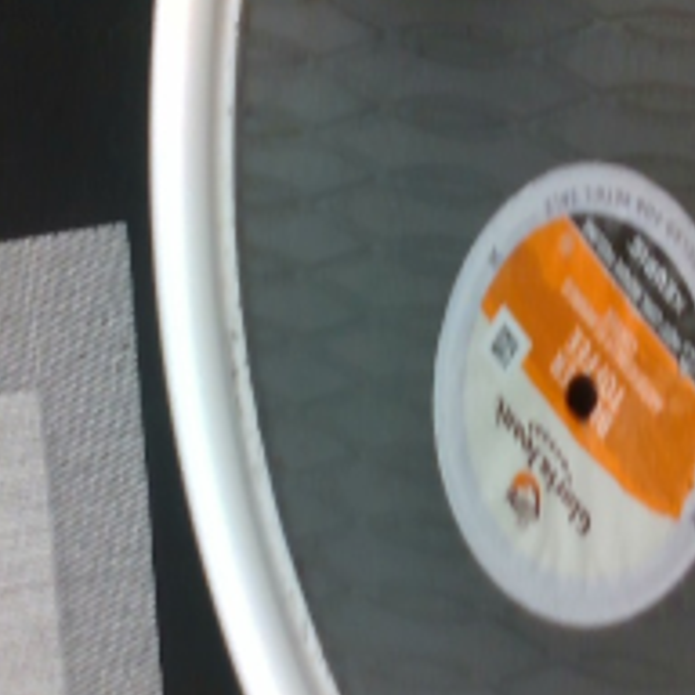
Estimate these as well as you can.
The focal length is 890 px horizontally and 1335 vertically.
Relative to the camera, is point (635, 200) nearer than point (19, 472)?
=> yes
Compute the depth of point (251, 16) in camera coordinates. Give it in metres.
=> 0.192 m
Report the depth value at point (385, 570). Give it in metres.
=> 0.196 m
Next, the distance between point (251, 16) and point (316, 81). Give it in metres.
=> 0.017 m
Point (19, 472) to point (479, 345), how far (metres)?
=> 0.292 m
